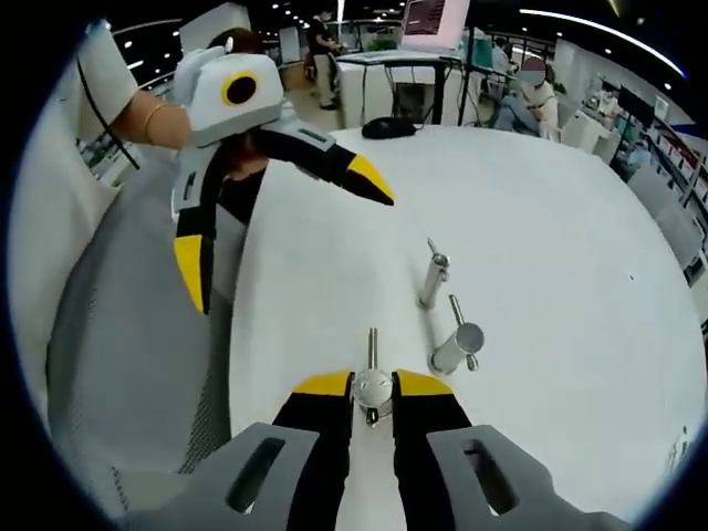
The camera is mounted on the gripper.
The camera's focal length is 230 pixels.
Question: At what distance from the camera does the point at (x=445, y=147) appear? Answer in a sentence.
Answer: From the lens, the point at (x=445, y=147) is about 387 millimeters away.

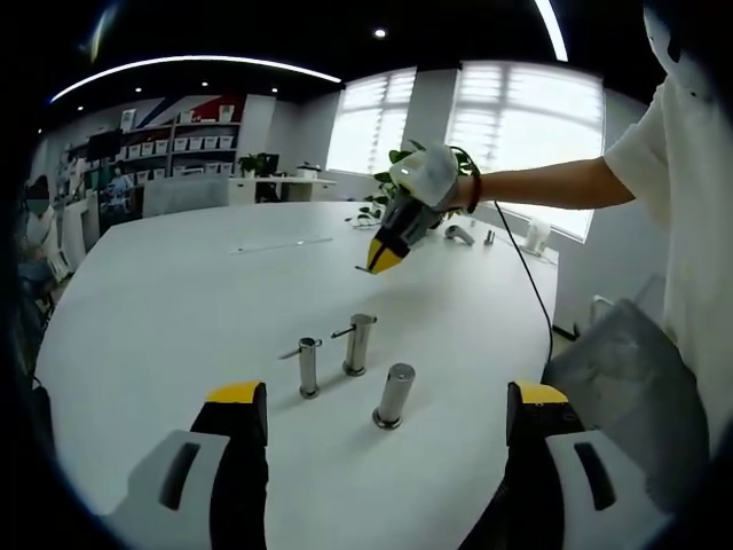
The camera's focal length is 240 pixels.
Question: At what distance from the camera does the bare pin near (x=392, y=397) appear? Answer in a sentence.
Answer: From the lens, the bare pin near (x=392, y=397) is about 170 millimeters away.

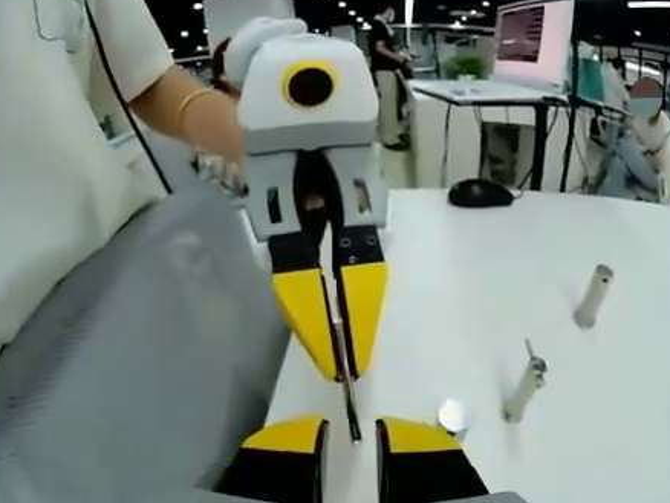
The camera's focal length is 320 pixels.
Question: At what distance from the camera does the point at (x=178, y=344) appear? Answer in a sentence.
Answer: From the lens, the point at (x=178, y=344) is about 226 millimeters away.

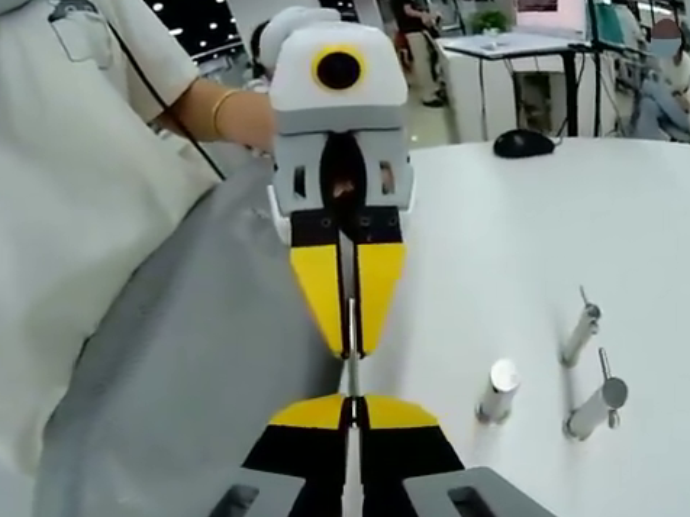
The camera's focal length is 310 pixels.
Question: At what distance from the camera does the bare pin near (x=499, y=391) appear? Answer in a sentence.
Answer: From the lens, the bare pin near (x=499, y=391) is about 140 millimeters away.

